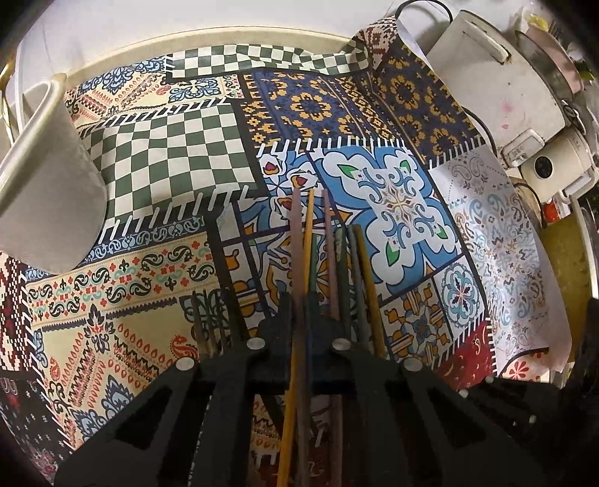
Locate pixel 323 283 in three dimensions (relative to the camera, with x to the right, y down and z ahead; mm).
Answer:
(14, 26, 139)

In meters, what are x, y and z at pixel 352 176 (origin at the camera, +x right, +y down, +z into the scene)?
(0.043, -0.052, 0.178)

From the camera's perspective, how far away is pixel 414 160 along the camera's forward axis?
21.8cm

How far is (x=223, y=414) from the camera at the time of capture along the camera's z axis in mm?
47

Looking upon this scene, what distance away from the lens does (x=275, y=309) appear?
12.7 centimetres

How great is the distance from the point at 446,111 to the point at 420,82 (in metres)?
0.038

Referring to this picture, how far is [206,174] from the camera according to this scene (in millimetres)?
140

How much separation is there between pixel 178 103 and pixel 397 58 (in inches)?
8.56

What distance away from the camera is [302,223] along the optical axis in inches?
5.82

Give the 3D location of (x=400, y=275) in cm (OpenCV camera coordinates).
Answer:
(7.4, 2.5, 15.7)

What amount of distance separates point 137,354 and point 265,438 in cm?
8.8

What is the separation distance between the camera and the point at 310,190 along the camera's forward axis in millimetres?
160

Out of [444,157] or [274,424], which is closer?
[274,424]

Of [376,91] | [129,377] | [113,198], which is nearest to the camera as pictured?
[129,377]

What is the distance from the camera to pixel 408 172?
0.673 ft

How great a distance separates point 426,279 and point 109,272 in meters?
0.228

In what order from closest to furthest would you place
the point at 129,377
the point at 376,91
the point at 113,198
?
1. the point at 129,377
2. the point at 113,198
3. the point at 376,91

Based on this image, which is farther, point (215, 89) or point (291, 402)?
point (215, 89)

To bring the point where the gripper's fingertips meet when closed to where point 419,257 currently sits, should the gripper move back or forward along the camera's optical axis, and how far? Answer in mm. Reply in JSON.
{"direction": "forward", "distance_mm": 41}

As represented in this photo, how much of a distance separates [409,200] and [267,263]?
5.58 inches

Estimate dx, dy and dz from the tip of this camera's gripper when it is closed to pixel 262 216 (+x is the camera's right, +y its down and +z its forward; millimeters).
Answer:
(-23, -50, 11)

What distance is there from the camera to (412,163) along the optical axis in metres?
0.214

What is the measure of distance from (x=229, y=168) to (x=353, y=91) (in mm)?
204

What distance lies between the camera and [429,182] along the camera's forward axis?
212 mm

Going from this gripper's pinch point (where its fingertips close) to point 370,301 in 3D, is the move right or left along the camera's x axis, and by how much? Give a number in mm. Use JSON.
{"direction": "right", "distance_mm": 46}

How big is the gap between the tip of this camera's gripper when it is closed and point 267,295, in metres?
0.019

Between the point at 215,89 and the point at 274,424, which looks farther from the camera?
the point at 215,89
